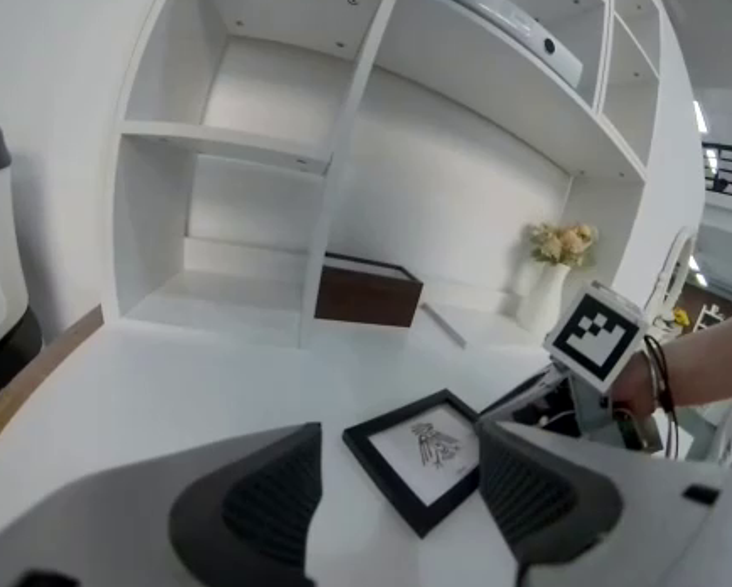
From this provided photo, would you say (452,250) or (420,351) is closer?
(420,351)

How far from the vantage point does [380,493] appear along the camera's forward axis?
0.176 m

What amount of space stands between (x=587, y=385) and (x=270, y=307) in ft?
1.431

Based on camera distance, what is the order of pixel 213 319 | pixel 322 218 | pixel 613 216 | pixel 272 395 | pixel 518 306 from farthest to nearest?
pixel 518 306 > pixel 613 216 > pixel 213 319 > pixel 322 218 > pixel 272 395

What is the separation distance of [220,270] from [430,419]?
48.7 cm

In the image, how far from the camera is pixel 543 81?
28.5cm

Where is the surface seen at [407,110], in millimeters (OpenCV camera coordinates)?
(77, -398, 480)

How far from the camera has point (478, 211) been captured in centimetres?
59.7

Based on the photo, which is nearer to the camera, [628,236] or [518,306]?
[628,236]

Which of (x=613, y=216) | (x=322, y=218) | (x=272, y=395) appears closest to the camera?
(x=272, y=395)

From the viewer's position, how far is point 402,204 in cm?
55.7

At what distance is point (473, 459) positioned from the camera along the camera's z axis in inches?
8.24

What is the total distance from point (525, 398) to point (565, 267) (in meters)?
0.531

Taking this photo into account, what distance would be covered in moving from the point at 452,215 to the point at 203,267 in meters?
0.574

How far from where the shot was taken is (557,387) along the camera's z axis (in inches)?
7.04

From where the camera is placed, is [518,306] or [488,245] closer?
[488,245]

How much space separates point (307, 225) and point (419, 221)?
0.252 meters

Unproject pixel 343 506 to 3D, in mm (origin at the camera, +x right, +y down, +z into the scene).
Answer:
(-23, 161, 160)

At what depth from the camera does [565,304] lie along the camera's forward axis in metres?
0.598

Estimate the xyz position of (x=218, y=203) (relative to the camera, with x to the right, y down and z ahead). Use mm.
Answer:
(-304, -182, 484)

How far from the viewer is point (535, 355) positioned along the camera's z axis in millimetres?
492

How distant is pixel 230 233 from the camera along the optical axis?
50.9 centimetres

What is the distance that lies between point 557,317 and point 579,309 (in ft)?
1.808
